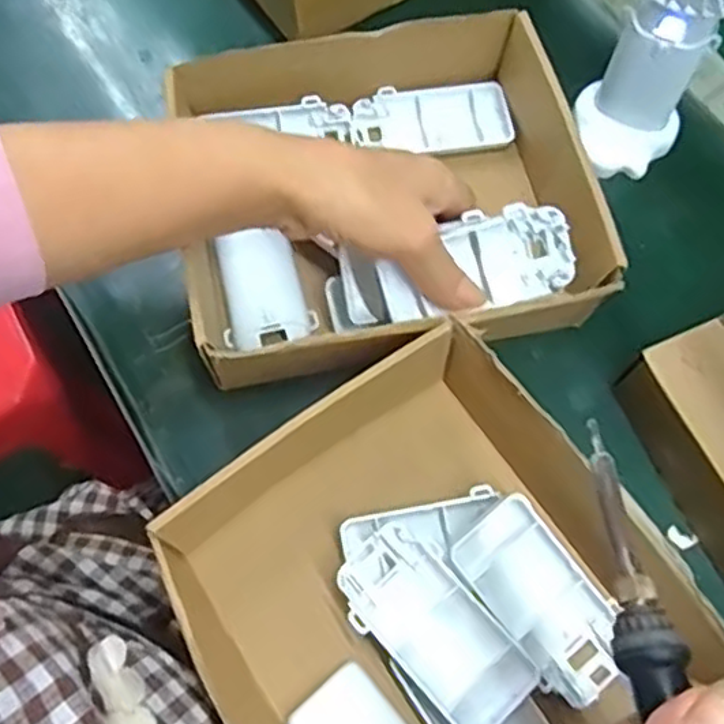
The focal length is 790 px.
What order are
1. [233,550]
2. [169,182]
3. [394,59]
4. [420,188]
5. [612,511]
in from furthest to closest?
[394,59], [233,550], [420,188], [169,182], [612,511]

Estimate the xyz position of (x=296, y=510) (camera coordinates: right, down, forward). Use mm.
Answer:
(-35, 76, 417)

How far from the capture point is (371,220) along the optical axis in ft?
1.157

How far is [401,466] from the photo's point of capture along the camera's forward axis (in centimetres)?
42.5

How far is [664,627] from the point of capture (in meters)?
0.257

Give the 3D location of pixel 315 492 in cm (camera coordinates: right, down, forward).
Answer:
(-2.5, 6.7, 41.9)

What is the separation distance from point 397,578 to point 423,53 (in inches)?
11.71

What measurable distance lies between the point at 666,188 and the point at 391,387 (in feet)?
0.697

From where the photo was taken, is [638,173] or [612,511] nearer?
[612,511]

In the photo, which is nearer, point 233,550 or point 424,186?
point 424,186

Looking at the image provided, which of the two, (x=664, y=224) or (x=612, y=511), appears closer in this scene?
(x=612, y=511)

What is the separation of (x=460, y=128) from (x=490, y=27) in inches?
2.43

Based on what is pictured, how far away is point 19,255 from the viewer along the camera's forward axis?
12.92 inches

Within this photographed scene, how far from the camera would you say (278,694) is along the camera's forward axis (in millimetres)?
383

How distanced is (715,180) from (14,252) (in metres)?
0.400

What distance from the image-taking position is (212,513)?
1.357 feet

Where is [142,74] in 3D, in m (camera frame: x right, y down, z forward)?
(-0.147, -0.192, 0.511)

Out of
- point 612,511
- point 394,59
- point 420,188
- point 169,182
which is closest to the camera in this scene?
point 612,511

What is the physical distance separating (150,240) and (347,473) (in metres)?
0.157

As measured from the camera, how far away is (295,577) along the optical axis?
406 mm

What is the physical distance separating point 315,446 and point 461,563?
96 mm

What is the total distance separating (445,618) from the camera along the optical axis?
0.379 m

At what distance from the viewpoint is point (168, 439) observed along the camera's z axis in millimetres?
431
